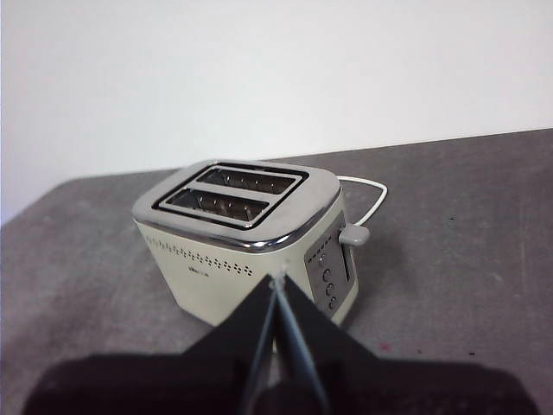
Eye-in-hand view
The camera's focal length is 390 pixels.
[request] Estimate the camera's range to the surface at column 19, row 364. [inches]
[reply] 21.8 inches
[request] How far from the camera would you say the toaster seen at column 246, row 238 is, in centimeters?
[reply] 37.3 centimeters
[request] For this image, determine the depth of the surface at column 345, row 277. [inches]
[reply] 17.9 inches
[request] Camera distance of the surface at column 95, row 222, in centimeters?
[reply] 87.0 centimeters
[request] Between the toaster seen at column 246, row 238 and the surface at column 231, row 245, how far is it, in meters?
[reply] 0.018 meters
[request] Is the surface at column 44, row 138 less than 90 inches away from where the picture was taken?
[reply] yes
